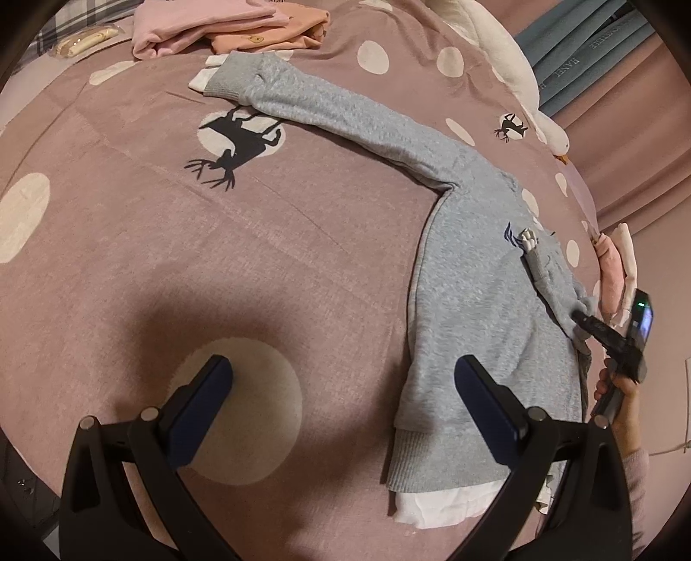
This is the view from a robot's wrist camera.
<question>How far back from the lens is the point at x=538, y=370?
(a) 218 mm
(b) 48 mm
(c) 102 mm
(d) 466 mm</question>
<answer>(a)</answer>
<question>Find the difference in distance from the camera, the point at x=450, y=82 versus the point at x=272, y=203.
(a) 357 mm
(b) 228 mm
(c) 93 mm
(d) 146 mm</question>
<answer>(b)</answer>
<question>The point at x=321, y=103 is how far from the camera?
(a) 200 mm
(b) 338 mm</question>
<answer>(a)</answer>
